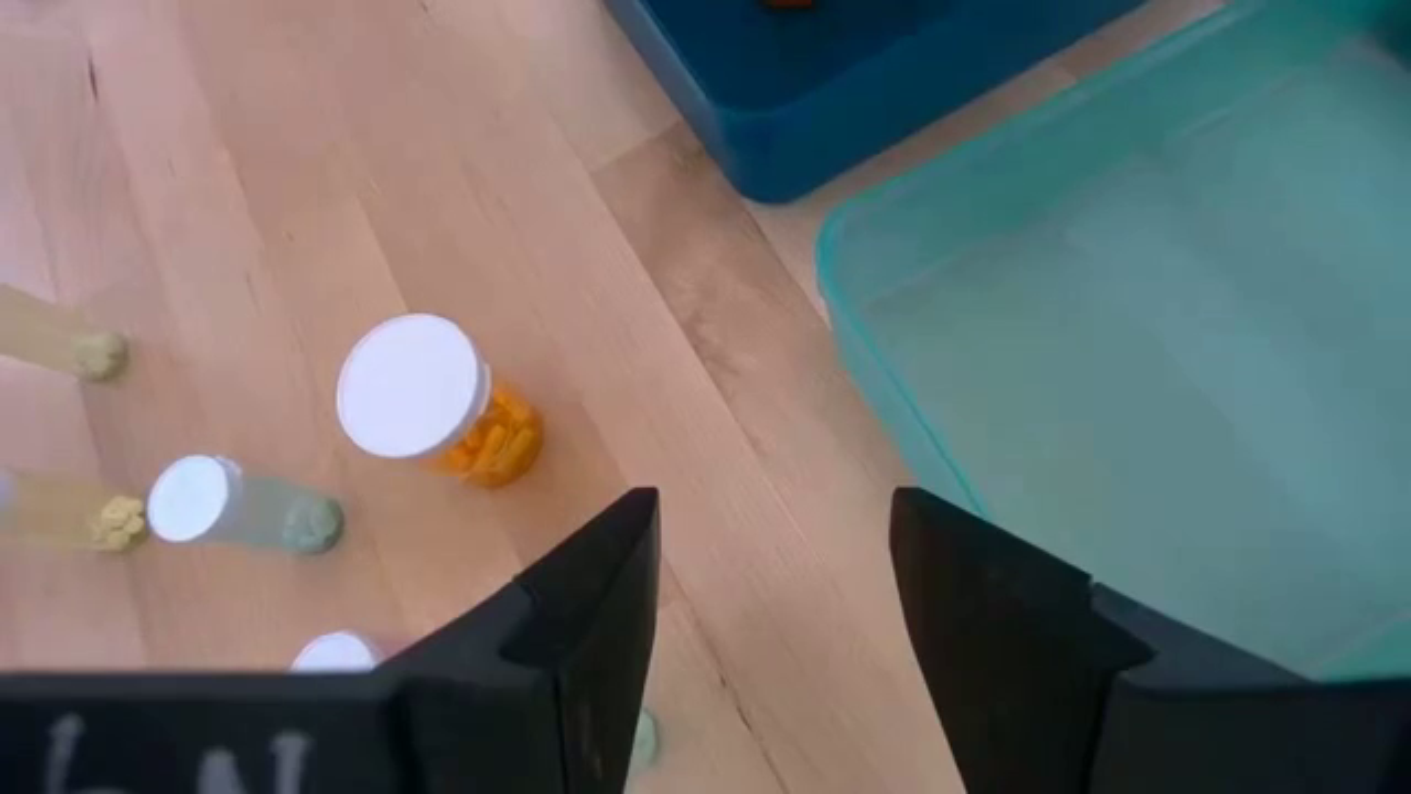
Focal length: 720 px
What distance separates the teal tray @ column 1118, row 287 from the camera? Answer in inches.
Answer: Roughly 9.9 in from the viewpoint.
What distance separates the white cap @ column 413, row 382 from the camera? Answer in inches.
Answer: Roughly 7.9 in from the viewpoint.
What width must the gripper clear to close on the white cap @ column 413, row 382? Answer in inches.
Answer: Looks like 1.7 in.
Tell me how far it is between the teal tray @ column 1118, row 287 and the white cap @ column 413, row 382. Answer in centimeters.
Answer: My estimate is 23.7 cm.
